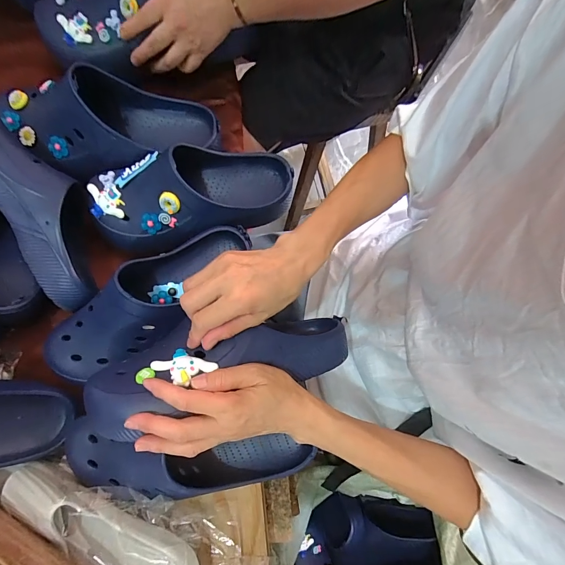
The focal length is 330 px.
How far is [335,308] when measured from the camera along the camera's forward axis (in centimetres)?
52.5

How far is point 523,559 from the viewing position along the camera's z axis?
0.262 m

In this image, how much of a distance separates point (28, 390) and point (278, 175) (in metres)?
0.398

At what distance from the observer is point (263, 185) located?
0.463 metres

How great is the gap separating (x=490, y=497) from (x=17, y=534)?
433 mm

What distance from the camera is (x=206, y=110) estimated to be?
476mm

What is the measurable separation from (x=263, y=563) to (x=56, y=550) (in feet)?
0.729

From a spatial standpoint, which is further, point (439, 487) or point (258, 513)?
point (258, 513)

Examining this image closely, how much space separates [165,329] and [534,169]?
0.345 meters

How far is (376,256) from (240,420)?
34.6 centimetres

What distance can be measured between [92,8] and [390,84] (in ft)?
1.486

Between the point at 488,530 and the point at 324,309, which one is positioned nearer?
the point at 488,530

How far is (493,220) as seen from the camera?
0.906 feet

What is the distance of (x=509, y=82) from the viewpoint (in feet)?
0.872

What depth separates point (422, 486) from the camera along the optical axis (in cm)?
30.5

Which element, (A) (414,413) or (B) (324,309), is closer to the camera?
(A) (414,413)

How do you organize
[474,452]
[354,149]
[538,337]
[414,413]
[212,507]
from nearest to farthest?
[538,337]
[474,452]
[212,507]
[414,413]
[354,149]

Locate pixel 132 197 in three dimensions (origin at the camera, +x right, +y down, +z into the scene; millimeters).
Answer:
(-188, -101, 409)

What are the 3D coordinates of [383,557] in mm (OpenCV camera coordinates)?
(213, 593, 661)

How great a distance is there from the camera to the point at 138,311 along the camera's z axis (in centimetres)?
33.7

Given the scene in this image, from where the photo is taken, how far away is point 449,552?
0.525 metres

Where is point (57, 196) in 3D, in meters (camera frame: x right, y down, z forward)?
(-0.261, -0.096, 0.371)

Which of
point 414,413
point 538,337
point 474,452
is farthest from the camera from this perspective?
point 414,413
